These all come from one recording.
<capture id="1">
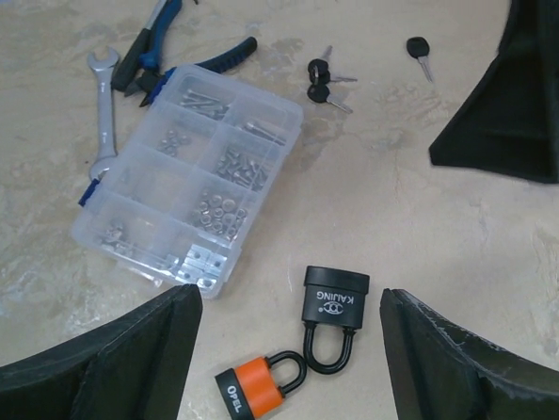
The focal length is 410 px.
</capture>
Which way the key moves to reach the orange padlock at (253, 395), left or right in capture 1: left.
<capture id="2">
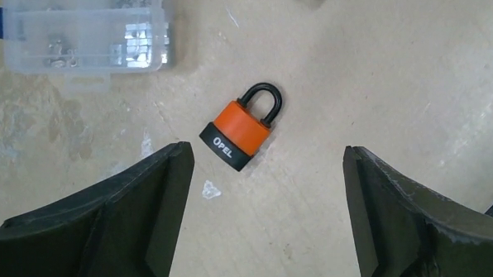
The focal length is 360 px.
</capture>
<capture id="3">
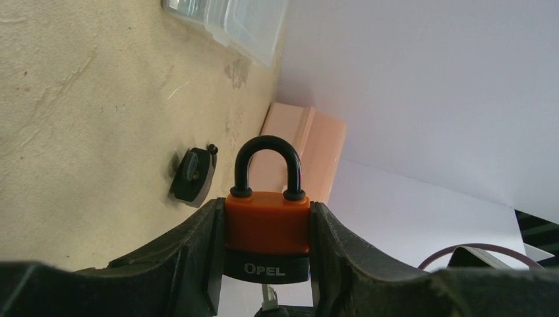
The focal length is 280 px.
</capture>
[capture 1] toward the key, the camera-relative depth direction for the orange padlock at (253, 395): farther
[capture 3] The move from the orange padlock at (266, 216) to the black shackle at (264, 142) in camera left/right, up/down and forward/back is 0.001m left, 0.033m up and 0.004m forward.
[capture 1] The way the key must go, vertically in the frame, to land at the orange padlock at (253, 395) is down.
